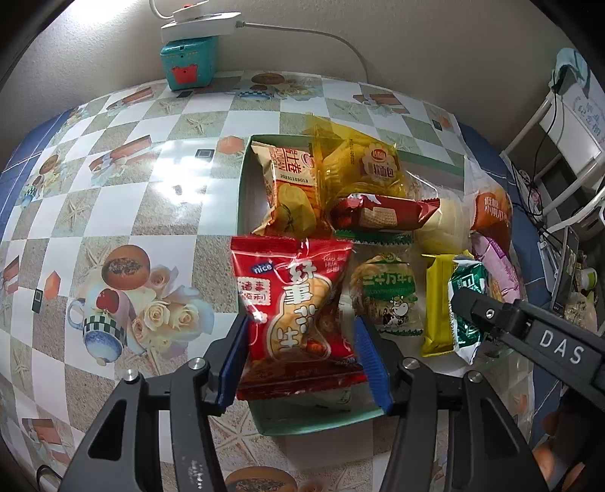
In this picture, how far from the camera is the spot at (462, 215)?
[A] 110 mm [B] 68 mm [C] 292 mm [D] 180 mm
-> [D]
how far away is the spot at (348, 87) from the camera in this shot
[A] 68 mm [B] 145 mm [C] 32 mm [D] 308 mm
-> [D]
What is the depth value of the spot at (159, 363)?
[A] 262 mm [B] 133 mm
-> [B]
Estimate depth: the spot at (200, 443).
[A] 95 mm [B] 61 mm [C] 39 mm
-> [C]
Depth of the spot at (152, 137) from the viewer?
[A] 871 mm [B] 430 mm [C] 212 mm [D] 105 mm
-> [C]
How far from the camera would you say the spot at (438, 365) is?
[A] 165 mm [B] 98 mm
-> [A]
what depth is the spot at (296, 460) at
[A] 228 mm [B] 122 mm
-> [B]
